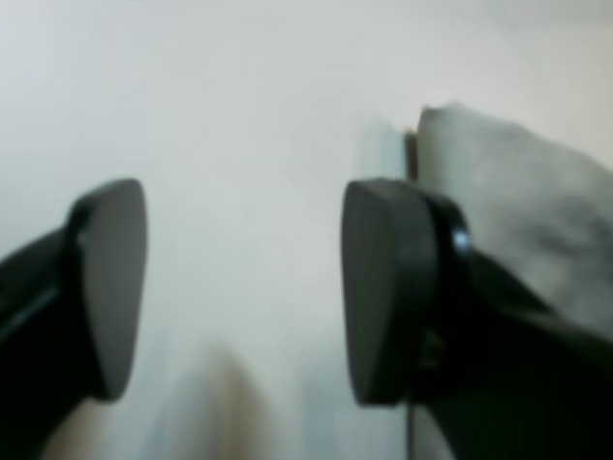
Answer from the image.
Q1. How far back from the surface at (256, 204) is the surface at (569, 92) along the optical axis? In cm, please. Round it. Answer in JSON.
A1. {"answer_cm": 15}

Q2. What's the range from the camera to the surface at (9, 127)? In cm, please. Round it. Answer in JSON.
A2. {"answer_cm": 14}

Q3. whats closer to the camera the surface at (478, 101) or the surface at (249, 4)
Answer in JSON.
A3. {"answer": "surface at (249, 4)"}

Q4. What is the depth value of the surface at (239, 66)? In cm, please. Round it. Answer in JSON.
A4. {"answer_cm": 18}

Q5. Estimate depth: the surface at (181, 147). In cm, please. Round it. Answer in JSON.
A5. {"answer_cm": 17}

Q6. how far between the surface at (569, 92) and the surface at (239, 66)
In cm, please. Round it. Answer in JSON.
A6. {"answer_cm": 23}

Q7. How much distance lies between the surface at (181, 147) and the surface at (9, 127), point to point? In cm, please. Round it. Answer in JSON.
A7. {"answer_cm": 5}

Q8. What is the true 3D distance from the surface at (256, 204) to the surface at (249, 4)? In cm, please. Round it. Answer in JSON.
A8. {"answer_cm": 7}

